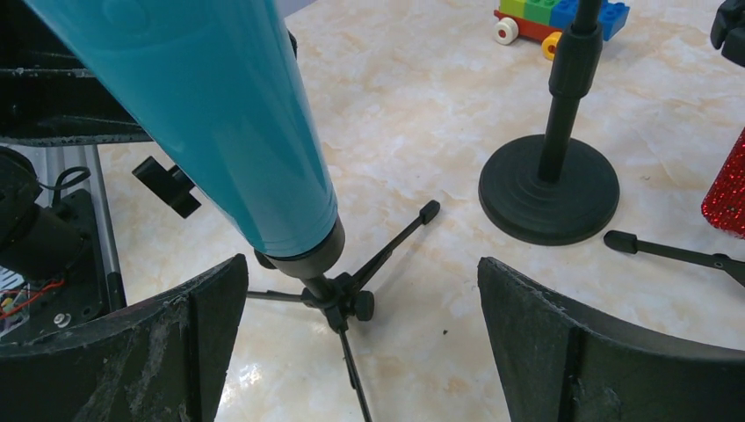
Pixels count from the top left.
Question: Would you say the red microphone @ (722,204) is left or right of the gripper? Use a full sentence.
Answer: To center on the red microphone @ (722,204), the arm must translate right.

Question: quick check: the round-base stand @ (552,214) left or right of the tool tip
Use a full sentence.
Answer: Relative to the gripper, the round-base stand @ (552,214) is on the right.

Question: Would the hand remain short of the red microphone @ (722,204) following a 4 centimetres forward move along its axis?
Answer: Yes

Question: Distance the end effector must still advance to draw even with the long-legged tripod stand @ (348,302) (centimetres)? No need to be exact. Use a full sentence.
Answer: The forward offset of the long-legged tripod stand @ (348,302) from the gripper's fingertips along the gripper's pointing direction is 5 centimetres.

Question: Is the long-legged tripod stand @ (348,302) leftward or rightward of the gripper? Use a full sentence.
Answer: The long-legged tripod stand @ (348,302) is positioned to the gripper's left.

